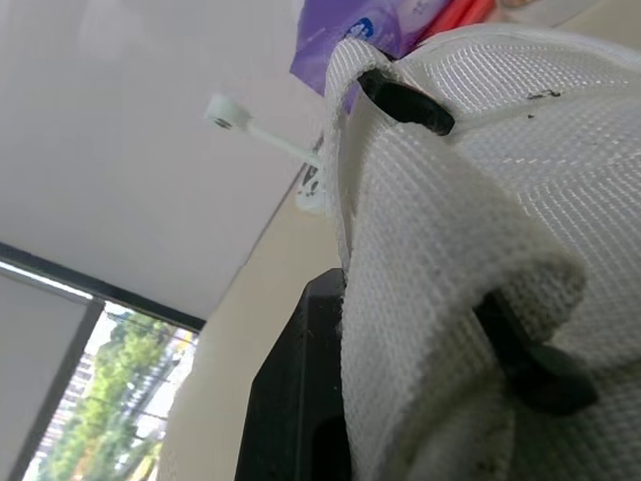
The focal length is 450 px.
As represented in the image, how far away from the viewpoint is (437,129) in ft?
0.26

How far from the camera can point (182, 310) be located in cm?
87.8

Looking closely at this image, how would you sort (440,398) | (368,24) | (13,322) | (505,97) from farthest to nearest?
1. (13,322)
2. (368,24)
3. (505,97)
4. (440,398)

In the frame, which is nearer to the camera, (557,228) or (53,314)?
(557,228)

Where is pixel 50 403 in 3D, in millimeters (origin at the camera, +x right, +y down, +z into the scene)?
(-554, 334, 922)

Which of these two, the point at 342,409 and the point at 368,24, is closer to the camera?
the point at 342,409

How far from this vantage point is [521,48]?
96 millimetres

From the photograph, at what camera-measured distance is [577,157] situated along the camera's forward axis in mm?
73

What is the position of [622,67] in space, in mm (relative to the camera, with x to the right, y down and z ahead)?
(59, -34, 87)

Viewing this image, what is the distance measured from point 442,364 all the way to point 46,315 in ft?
3.21

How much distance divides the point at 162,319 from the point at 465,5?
2.543ft

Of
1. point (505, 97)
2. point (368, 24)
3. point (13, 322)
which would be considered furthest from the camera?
point (13, 322)

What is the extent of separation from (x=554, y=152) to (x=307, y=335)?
0.167ft

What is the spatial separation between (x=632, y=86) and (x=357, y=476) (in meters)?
0.08

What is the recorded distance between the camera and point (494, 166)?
0.07 metres

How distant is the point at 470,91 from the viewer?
9.0 cm

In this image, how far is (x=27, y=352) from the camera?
2.892 feet

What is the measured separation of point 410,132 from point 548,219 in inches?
0.99

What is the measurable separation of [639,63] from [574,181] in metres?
0.04

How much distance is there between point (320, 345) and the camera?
0.204ft

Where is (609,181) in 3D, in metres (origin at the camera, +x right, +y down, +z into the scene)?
(0.044, -0.009, 0.068)

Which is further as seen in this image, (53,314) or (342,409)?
(53,314)

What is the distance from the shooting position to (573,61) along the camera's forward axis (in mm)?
90
